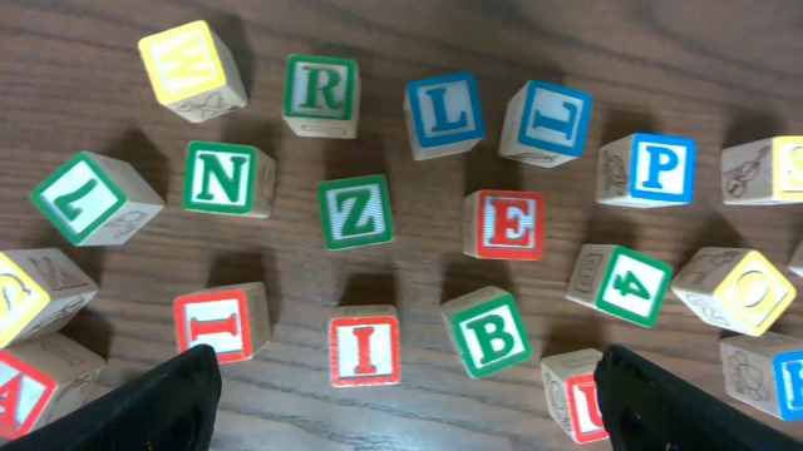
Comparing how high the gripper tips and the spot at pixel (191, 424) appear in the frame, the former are higher.
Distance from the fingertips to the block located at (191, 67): 157 mm.
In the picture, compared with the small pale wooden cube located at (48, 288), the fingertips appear lower.
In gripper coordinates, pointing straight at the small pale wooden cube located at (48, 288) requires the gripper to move down.
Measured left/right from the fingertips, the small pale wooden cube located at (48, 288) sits 151 mm to the left.
